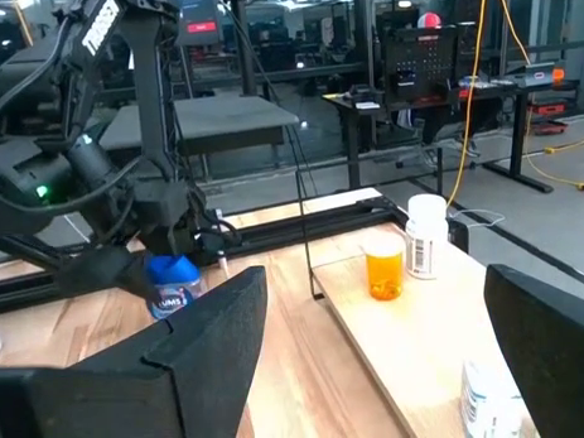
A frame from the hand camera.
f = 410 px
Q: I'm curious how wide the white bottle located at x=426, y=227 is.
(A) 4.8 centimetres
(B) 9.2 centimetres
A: (A)
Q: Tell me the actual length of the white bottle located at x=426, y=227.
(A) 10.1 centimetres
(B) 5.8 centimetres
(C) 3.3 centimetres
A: (A)
